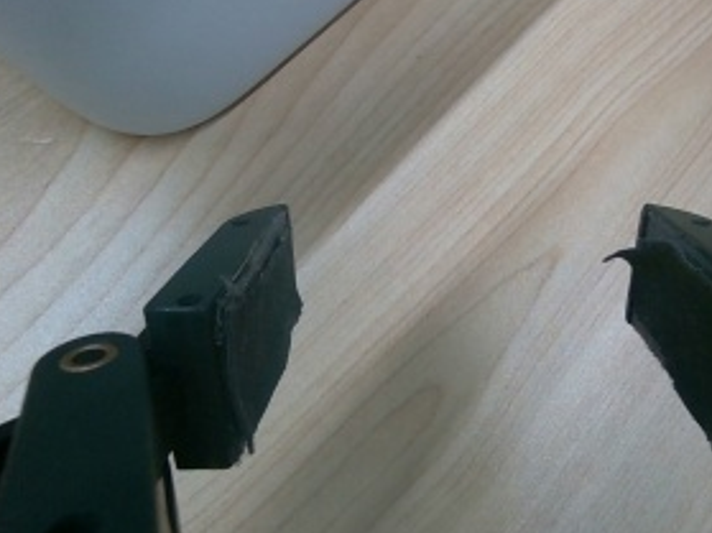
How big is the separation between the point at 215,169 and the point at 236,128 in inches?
0.52

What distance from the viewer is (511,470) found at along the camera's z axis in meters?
0.134

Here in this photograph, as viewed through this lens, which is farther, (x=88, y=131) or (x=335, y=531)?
(x=88, y=131)

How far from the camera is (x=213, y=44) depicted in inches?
5.09

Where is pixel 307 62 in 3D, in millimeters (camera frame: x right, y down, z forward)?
(-14, -60, 164)

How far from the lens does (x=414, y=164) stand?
0.155 metres

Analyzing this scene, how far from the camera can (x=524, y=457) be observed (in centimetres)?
13.5

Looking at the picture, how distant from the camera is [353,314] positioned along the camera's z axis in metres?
0.145

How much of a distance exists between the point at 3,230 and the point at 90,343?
98 mm

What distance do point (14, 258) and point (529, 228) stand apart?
13.5cm

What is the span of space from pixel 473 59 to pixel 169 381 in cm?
13.2

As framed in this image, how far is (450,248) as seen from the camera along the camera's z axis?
149 millimetres

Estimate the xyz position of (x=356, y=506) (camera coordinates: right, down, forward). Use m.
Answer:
(0.000, 0.057, 0.134)

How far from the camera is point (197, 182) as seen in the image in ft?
0.510

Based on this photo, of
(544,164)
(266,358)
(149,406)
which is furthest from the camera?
(544,164)

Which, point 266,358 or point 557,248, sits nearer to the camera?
point 266,358

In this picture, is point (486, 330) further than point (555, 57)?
No

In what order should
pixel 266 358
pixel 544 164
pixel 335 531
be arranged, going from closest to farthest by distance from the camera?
pixel 266 358 → pixel 335 531 → pixel 544 164

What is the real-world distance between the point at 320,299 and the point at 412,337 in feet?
0.085

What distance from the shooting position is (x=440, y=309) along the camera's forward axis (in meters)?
0.145

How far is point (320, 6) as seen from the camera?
153 millimetres

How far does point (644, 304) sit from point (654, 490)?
68 millimetres

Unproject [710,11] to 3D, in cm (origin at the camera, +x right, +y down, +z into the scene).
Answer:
(11.7, -8.5, 16.8)
